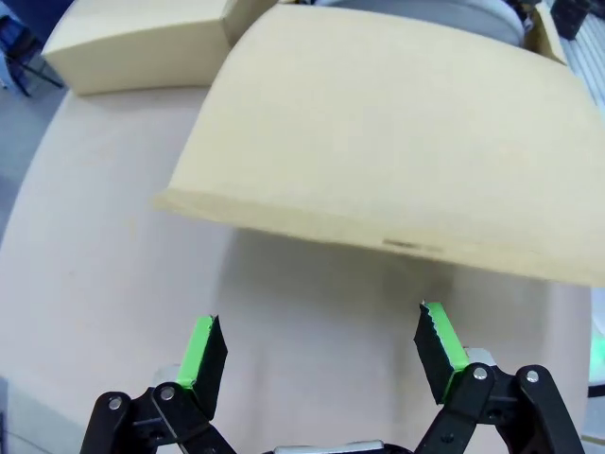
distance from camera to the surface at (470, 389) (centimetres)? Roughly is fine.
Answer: About 8 cm.
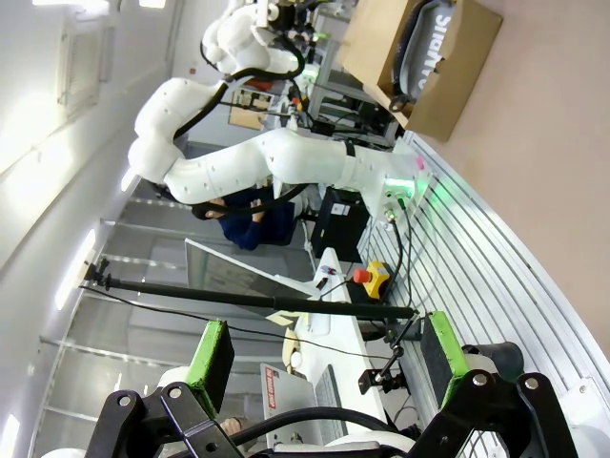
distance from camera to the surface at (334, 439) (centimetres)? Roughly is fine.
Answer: About 87 cm.
